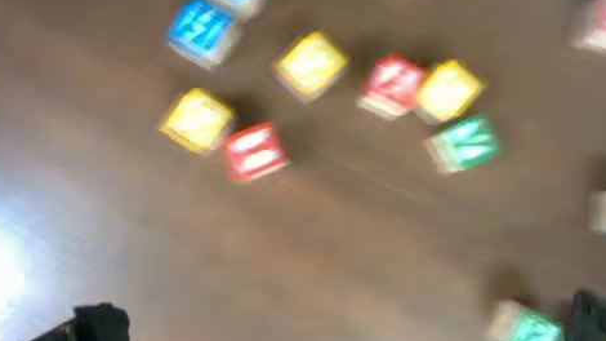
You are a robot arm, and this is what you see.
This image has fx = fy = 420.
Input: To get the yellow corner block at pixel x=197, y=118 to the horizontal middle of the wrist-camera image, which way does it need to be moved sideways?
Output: right
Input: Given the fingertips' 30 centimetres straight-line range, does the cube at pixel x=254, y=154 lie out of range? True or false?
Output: false
